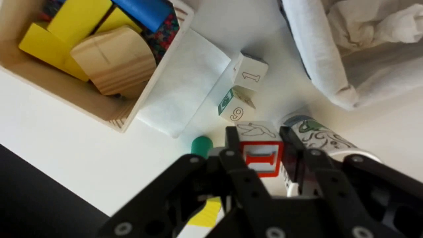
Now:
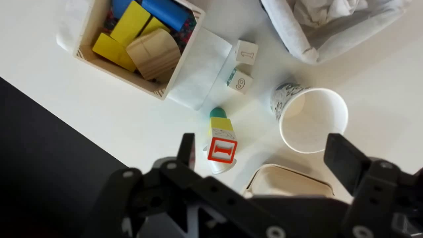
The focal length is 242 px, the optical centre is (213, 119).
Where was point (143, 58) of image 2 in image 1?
[99, 66]
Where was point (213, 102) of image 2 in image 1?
[198, 129]
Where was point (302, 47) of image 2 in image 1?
[337, 85]
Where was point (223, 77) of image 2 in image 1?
[214, 99]
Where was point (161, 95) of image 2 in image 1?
[120, 125]
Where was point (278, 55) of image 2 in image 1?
[292, 77]
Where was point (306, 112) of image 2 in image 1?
hidden
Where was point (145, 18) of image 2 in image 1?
[103, 7]
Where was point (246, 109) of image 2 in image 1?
hidden
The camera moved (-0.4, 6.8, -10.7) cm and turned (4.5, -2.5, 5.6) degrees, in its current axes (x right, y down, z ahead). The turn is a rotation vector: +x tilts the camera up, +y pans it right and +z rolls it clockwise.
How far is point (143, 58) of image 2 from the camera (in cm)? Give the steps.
Match in image 1: (99, 66)
Lens distortion: small
Without the rotation = (99, 66) rotated by (-4.5, 2.5, -5.6) degrees = (109, 97)
Parallax in y = 97 - 58 = 39 px
Pixels from centre = 97 - 119 = -22 px
Depth = (focal length * move down - pixels from centre * move ahead) / parallax = (242 * 6.8 - (-22) * (-10.7)) / 39 = (1645.6 - 235.4) / 39 = 1410.2 / 39 = 36.2 cm
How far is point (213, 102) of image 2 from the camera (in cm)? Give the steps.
Match in image 1: (198, 129)
Lens distortion: small
Without the rotation = (198, 129) rotated by (-4.5, 2.5, -5.6) degrees = (210, 149)
Parallax in y = 149 - 102 = 47 px
Pixels from centre = 149 - 119 = 30 px
Depth = (focal length * move down - pixels from centre * move ahead) / parallax = (242 * 6.8 - 30 * (-10.7)) / 47 = (1645.6 - (-321)) / 47 = 1966.6 / 47 = 41.8 cm
